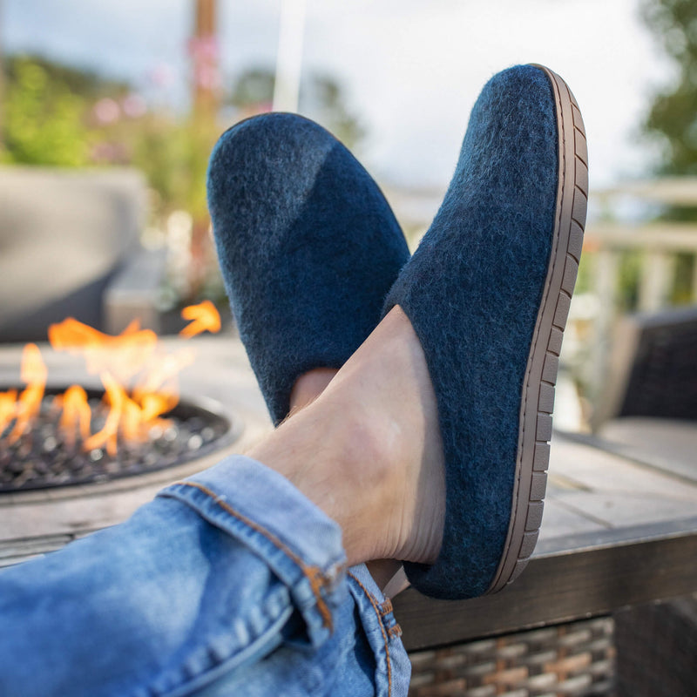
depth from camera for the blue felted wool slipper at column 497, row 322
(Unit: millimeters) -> 613
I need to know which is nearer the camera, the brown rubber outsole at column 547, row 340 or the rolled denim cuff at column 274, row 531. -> rolled denim cuff
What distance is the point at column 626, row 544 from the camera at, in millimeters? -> 671
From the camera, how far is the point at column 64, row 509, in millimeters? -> 694
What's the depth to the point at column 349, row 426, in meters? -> 0.559
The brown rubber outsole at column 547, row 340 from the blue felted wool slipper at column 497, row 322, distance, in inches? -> 1.1
